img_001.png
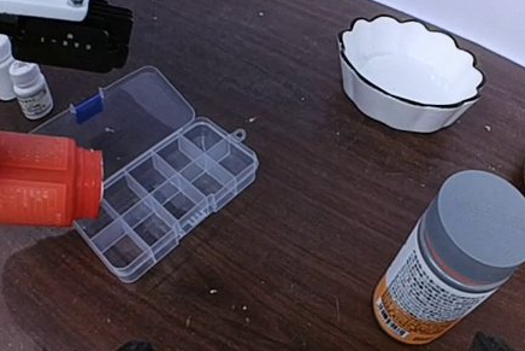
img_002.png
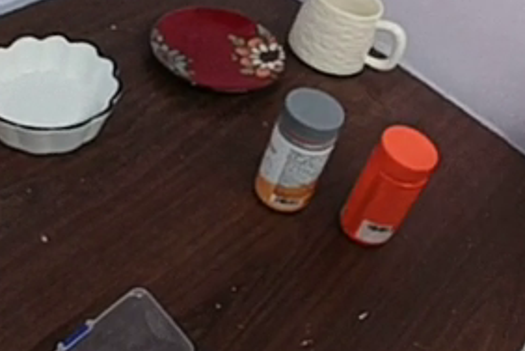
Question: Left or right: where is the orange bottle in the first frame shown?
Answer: Left.

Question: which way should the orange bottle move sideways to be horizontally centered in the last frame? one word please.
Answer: Left.

